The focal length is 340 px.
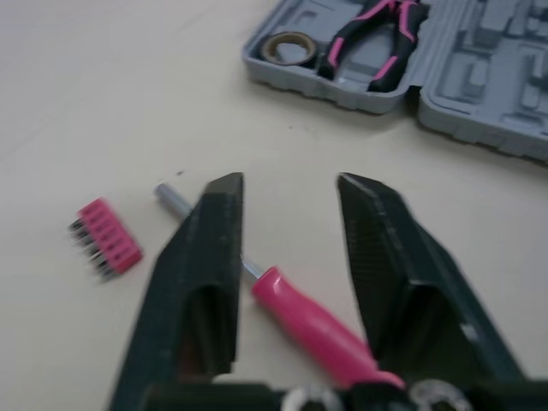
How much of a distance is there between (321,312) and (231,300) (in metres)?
0.09

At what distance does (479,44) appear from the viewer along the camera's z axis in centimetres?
24.8

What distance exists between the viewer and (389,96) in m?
0.22

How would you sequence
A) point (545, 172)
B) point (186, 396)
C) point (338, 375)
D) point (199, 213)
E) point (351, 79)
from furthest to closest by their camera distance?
point (351, 79) > point (545, 172) > point (338, 375) > point (199, 213) > point (186, 396)

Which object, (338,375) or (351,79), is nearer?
(338,375)

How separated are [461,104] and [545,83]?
5.9cm

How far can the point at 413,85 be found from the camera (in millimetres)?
223

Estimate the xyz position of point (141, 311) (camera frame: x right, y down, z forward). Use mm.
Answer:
(-26, 21, 65)

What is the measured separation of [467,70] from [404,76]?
0.143ft

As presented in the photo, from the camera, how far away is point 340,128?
8.86 inches

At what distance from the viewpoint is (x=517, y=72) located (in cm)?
22.6

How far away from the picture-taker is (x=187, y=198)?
0.21 m

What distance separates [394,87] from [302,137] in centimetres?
7.3

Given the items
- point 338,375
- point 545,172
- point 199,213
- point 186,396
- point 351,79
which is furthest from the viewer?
point 351,79

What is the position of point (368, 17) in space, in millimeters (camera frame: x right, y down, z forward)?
(75, -150, 265)

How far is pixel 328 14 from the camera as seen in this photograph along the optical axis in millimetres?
289

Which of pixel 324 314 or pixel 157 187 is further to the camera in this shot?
pixel 157 187

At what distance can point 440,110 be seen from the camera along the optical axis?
20.7cm

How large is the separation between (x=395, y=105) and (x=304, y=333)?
0.535 ft

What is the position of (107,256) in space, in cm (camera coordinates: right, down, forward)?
(-9.5, 2.9, 18.9)

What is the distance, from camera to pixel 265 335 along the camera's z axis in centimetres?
15.8

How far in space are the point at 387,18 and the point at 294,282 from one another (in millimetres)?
238
